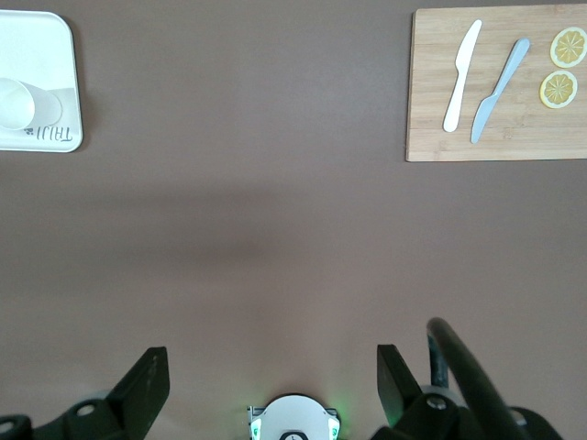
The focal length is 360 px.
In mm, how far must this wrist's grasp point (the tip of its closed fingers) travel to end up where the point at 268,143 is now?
497

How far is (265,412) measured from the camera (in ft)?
2.424

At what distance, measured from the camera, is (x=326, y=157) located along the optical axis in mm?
624

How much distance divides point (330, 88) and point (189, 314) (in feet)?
1.640

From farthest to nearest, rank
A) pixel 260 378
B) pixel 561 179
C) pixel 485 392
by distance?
pixel 260 378 > pixel 561 179 > pixel 485 392

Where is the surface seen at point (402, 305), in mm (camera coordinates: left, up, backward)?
(-208, -164, -691)

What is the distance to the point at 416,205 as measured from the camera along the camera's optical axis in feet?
2.110

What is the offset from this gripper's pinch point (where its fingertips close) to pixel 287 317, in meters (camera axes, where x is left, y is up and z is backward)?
(0.005, -0.130, -0.535)

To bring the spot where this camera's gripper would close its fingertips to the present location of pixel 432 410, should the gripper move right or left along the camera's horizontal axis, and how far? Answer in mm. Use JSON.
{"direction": "right", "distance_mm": 50}

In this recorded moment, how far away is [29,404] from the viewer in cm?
75.4

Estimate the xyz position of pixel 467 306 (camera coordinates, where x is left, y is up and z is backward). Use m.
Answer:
(-0.336, -0.167, -0.690)

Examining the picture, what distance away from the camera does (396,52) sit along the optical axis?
582mm

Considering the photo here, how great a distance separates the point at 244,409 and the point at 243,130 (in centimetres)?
57.6

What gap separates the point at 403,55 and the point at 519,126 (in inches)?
9.24

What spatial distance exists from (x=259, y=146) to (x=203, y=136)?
0.099 metres

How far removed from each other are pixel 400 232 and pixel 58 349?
726 mm

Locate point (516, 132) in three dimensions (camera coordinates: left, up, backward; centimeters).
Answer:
(-38.0, 15.3, -60.4)

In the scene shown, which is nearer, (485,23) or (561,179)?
(485,23)

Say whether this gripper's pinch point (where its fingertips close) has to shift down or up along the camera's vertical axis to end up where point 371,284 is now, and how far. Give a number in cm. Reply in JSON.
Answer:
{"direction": "down", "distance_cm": 6.1}

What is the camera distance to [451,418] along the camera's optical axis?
0.327 feet

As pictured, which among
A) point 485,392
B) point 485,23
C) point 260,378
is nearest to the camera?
point 485,392

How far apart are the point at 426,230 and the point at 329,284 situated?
206 mm

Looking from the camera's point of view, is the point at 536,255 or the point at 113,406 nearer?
the point at 113,406

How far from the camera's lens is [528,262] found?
66.7cm

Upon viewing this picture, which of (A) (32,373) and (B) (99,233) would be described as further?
(A) (32,373)

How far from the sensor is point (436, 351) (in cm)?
14.5

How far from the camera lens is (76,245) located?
0.667 metres
